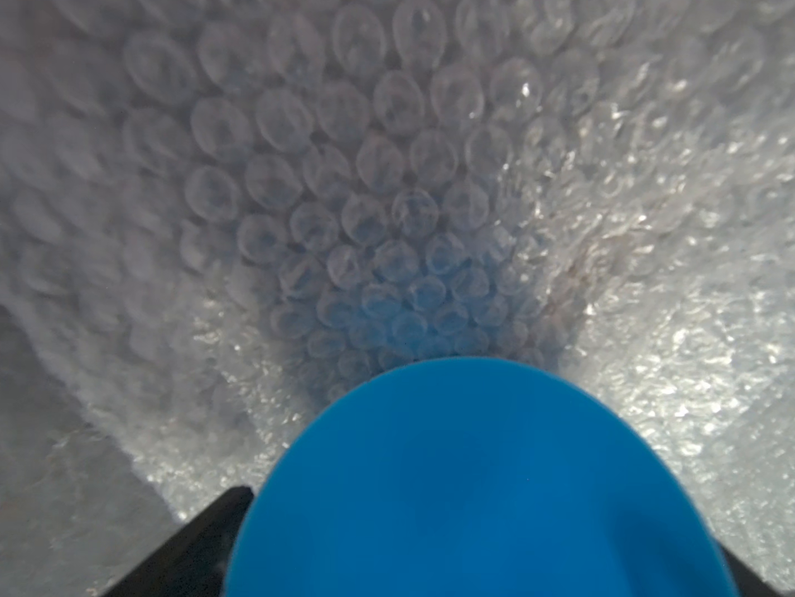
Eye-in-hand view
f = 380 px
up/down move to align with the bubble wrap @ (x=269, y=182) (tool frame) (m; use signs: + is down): -0.073
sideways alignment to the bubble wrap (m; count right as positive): -0.033
